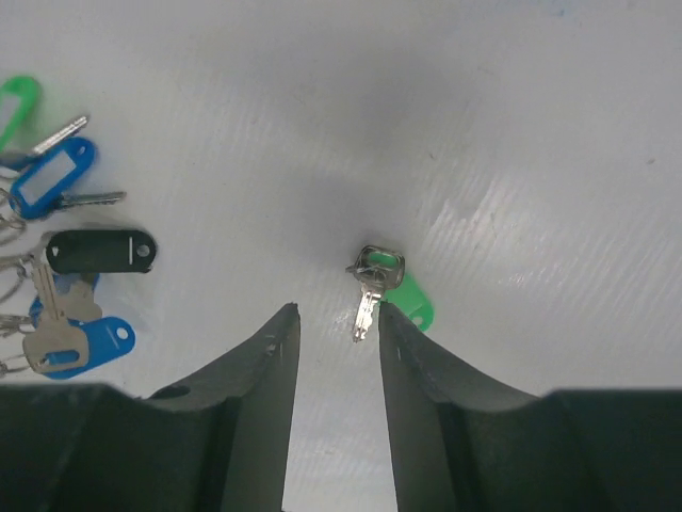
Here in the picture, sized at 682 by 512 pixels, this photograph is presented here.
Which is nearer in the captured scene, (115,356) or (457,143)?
(457,143)

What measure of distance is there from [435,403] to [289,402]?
0.067 metres

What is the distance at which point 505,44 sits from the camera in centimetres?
18.2

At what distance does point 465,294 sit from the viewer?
8.33 inches

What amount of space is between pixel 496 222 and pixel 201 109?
0.499ft

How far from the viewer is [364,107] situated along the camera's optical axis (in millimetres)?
193

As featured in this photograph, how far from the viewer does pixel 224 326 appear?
0.227 metres

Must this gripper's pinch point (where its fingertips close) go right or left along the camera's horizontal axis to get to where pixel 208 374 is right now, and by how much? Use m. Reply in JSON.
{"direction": "left", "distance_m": 0.025}

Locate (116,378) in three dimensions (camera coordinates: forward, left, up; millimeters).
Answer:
(242, 132, -68)

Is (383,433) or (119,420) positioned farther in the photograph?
(383,433)

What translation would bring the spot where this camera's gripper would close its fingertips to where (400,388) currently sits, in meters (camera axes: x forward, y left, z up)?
(-0.049, -0.015, -0.013)

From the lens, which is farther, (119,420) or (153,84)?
(153,84)

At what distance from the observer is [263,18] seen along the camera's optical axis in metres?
0.187

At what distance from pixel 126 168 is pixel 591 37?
0.226m

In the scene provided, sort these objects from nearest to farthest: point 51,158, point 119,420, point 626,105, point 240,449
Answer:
point 119,420 < point 240,449 < point 626,105 < point 51,158

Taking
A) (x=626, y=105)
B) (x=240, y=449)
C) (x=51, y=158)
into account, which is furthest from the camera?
(x=51, y=158)

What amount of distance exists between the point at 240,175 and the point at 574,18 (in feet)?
0.543

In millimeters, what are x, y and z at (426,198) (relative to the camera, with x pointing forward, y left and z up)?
(201, -41, 30)

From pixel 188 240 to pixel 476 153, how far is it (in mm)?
150

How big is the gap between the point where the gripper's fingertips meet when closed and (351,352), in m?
0.082

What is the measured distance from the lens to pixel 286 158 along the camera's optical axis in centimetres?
20.2

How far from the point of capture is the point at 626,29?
177 mm

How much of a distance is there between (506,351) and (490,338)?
0.45 inches

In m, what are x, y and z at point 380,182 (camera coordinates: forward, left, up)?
(0.201, -0.019, 0.038)

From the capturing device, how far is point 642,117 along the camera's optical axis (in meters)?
0.185

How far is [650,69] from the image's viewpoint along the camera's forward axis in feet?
0.590

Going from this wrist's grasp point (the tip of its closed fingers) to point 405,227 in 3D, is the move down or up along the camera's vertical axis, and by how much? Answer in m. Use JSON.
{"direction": "up", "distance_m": 0.034}
